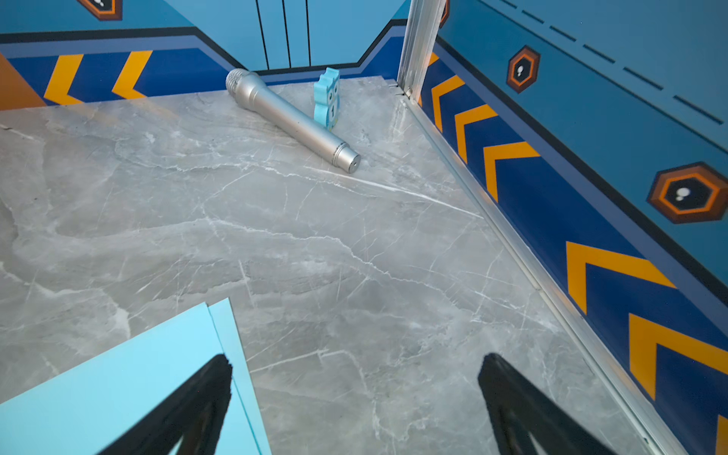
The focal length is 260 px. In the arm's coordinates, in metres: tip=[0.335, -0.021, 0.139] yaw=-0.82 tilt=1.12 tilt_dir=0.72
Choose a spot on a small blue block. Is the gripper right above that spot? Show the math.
Small blue block: pixel (330, 99)
Where the gripper would land: (346, 401)
Error right in the image ≈ -0.032 m
Error up in the image ≈ 0.313 m
Image right, in the arm's axes = (cos(yaw), sin(yaw)) = (cos(-0.82), sin(-0.82)) = (0.682, -0.731)
Image up, in the arm's axes = (-sin(yaw), cos(yaw)) = (0.731, 0.682)
Move = error right · image right + error up · image up = -0.032 · (0.682, -0.731) + 0.313 · (0.731, 0.682) = (0.207, 0.237) m
Goal = tip + move = (0.335, -0.021) + (0.207, 0.237) = (0.542, 0.216) m
Length of the move = √(0.207² + 0.237²) = 0.315 m
Lined up (within 0.02 m)? 0.315 ≥ 0.02, so no
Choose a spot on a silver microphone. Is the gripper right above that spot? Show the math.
Silver microphone: pixel (291, 118)
Where the gripper would land: (346, 401)
Error right in the image ≈ -0.083 m
Error up in the image ≈ 0.294 m
Image right, in the arm's axes = (cos(yaw), sin(yaw)) = (cos(-0.82), sin(-0.82)) = (0.682, -0.731)
Image up, in the arm's axes = (-sin(yaw), cos(yaw)) = (0.731, 0.682)
Move = error right · image right + error up · image up = -0.083 · (0.682, -0.731) + 0.294 · (0.731, 0.682) = (0.158, 0.261) m
Goal = tip + move = (0.335, -0.021) + (0.158, 0.261) = (0.493, 0.240) m
Length of the move = √(0.158² + 0.261²) = 0.305 m
Lined up (within 0.02 m)? 0.305 ≥ 0.02, so no
